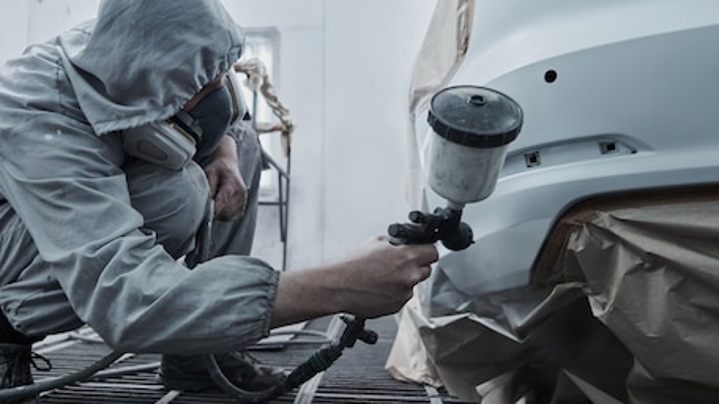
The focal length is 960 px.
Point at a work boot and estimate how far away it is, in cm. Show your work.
Position in the image: (229, 366)
Edges: (160, 371), (286, 373)
Size in the image = √((286 − 160)² + (373 − 371)²) = 126 px
True size ≈ 21.9 cm
Depth = focal length × true size ÷ size in the image = 960 × 21.9 ÷ 126 = 166.9 cm
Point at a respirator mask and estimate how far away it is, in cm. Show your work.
Position in the image: (188, 128)
Edges: (136, 158), (243, 98)
Size in the image = √((243 − 136)² + (158 − 98)²) = 123 px
True size ≈ 18.6 cm
Depth = focal length × true size ÷ size in the image = 960 × 18.6 ÷ 123 = 145.2 cm
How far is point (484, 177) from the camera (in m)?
1.103
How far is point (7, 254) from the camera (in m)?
1.376
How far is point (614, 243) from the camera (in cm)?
120.9
